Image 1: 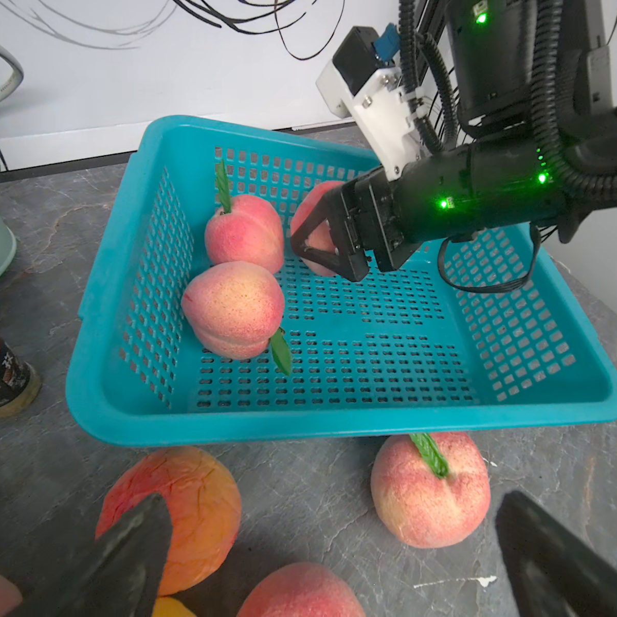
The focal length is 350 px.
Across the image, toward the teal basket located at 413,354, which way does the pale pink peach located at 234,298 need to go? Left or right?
right
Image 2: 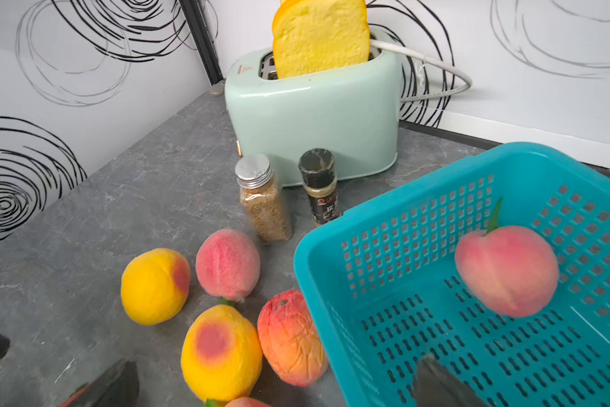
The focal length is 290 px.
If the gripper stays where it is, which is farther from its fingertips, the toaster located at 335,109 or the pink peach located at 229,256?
toaster
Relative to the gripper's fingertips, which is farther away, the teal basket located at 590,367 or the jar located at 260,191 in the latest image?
teal basket
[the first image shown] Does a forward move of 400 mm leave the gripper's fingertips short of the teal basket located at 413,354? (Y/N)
N
